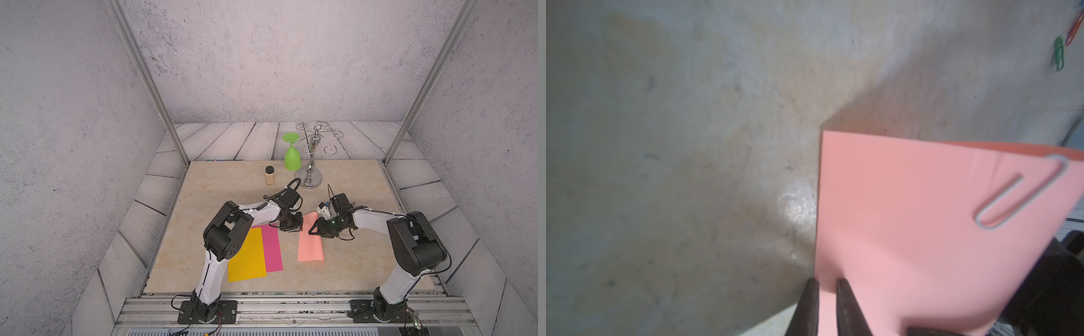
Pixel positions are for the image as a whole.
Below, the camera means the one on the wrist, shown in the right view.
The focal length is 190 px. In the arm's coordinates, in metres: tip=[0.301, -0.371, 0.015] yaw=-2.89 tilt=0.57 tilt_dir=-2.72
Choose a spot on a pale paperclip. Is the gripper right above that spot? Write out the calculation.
Pale paperclip: at (1021, 192)
Spot straight below the gripper: (822, 284)
Offset right in the image ≈ 0.076 m
Offset up in the image ≈ 0.046 m
Image right, in the arm's axes = (cos(yaw), sin(yaw)) = (cos(-2.89), sin(-2.89)) = (-0.969, -0.249)
Image up, in the arm's axes = (-sin(yaw), cos(yaw)) = (0.249, -0.969)
Move = offset right × image right + offset up × image up = 0.076 × (-0.969, -0.249) + 0.046 × (0.249, -0.969) = (-0.062, -0.063) m
Goal = tip + move = (0.301, -0.371) + (-0.062, -0.063) = (0.239, -0.434) m
Length of the move = √((-0.062)² + (-0.063)²) = 0.088 m
Lined up (within 0.02 m)? 0.088 ≥ 0.02, so no
